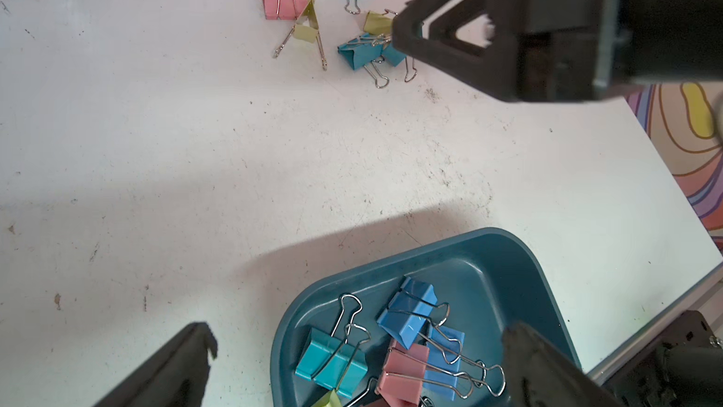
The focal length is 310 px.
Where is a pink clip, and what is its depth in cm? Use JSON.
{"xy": [289, 13], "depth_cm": 37.7}
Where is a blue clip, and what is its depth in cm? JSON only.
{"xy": [410, 306], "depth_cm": 28.8}
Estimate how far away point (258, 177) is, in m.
0.302
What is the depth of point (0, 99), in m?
0.261
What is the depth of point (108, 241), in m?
0.249
